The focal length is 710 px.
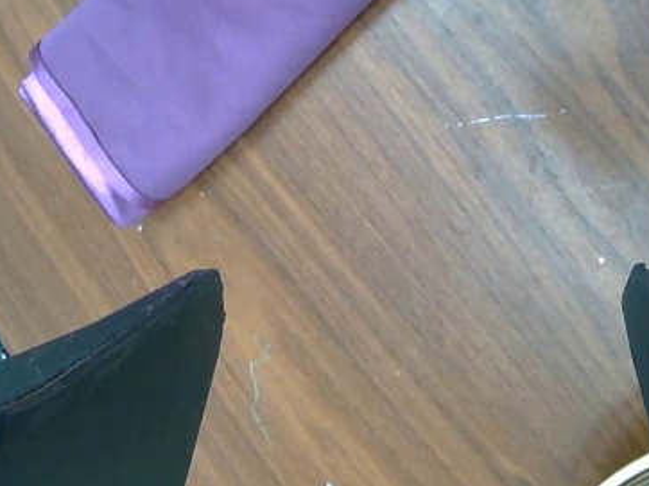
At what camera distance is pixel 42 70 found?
319mm

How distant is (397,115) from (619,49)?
0.275 ft

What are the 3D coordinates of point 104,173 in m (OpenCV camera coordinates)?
(-0.093, -0.030, 0.317)

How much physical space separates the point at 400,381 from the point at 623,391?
0.091 m

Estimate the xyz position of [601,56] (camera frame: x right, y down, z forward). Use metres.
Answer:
(0.087, -0.059, 0.210)

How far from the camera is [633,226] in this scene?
22.1 cm

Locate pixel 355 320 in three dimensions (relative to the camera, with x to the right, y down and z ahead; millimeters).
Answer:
(14, 32, 299)

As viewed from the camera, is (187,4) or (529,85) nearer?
(529,85)

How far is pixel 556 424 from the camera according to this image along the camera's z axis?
0.852 feet

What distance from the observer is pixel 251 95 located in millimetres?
273

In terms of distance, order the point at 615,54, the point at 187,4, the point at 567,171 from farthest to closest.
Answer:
the point at 187,4
the point at 567,171
the point at 615,54

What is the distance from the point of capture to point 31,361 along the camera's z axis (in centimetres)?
10.2

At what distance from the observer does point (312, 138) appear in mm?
283

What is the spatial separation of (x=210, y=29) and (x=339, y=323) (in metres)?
0.129

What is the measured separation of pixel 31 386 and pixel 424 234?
0.628 ft

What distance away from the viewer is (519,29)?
223mm

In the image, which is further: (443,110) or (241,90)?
(241,90)

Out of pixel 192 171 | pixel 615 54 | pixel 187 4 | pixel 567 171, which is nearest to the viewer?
pixel 615 54

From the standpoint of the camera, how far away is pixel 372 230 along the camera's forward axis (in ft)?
0.919

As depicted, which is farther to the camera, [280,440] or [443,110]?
[280,440]

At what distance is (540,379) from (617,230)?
0.066m

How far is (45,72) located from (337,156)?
136mm

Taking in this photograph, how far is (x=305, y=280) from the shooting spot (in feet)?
1.007
